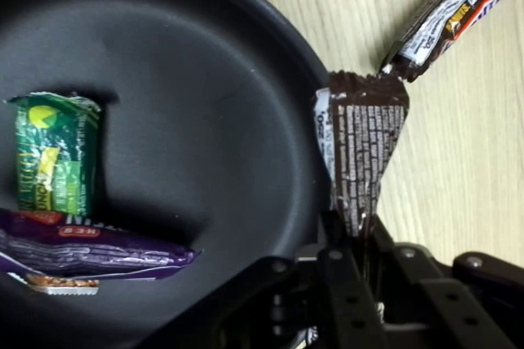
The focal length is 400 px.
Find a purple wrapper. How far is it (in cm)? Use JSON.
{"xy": [50, 244], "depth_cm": 23.4}
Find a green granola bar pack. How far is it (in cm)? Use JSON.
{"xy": [58, 119], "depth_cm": 23.0}
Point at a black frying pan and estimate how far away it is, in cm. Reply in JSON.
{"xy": [202, 72], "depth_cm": 25.1}
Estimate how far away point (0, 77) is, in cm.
23.9
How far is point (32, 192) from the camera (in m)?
0.242
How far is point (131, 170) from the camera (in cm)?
26.9
